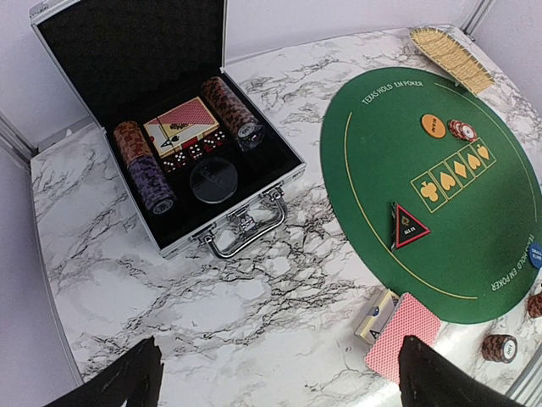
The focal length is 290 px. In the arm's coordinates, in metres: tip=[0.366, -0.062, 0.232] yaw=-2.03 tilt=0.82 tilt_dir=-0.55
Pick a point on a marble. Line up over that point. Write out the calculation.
Marble: pixel (252, 328)
Spot straight below the gripper: (261, 332)
Error right in the image ≈ -0.010 m
Error up in the image ≈ 0.004 m
Image right, in the arm's axes = (cos(yaw), sin(yaw)) = (cos(-2.03), sin(-2.03)) = (-0.443, -0.896)
Image up, in the arm's axes = (-sin(yaw), cos(yaw)) = (0.896, -0.443)
Move = error right × image right + error up × image up = -0.010 × (-0.443, -0.896) + 0.004 × (0.896, -0.443) = (0.008, 0.007) m
Target = tip + move = (0.366, -0.062) + (0.008, 0.007) = (0.374, -0.055) m
Distance to move = √(0.008² + 0.007²) = 0.011 m
Lined up before moving (within 0.02 m)? 0.011 < 0.02, so yes
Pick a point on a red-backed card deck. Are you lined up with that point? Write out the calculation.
Red-backed card deck: pixel (412, 318)
Spot straight below the gripper: (261, 332)
Error right in the image ≈ 0.169 m
Error up in the image ≈ 0.003 m
Image right, in the arm's axes = (cos(yaw), sin(yaw)) = (cos(-2.03), sin(-2.03)) = (-0.443, -0.896)
Image up, in the arm's axes = (-sin(yaw), cos(yaw)) = (0.896, -0.443)
Move = error right × image right + error up × image up = 0.169 × (-0.443, -0.896) + 0.003 × (0.896, -0.443) = (-0.072, -0.153) m
Target = tip + move = (0.366, -0.062) + (-0.072, -0.153) = (0.294, -0.215) m
Distance to move = √((-0.072)² + (-0.153)²) = 0.169 m
Lined up (within 0.02 m)? 0.169 ≥ 0.02, so no
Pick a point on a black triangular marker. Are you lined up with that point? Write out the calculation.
Black triangular marker: pixel (411, 229)
Spot straight below the gripper: (261, 332)
Error right in the image ≈ 0.196 m
Error up in the image ≈ 0.117 m
Image right, in the arm's axes = (cos(yaw), sin(yaw)) = (cos(-2.03), sin(-2.03)) = (-0.443, -0.896)
Image up, in the arm's axes = (-sin(yaw), cos(yaw)) = (0.896, -0.443)
Move = error right × image right + error up × image up = 0.196 × (-0.443, -0.896) + 0.117 × (0.896, -0.443) = (0.018, -0.227) m
Target = tip + move = (0.366, -0.062) + (0.018, -0.227) = (0.384, -0.289) m
Distance to move = √(0.018² + (-0.227)²) = 0.228 m
Lined up (within 0.02 m)? 0.228 ≥ 0.02, so no
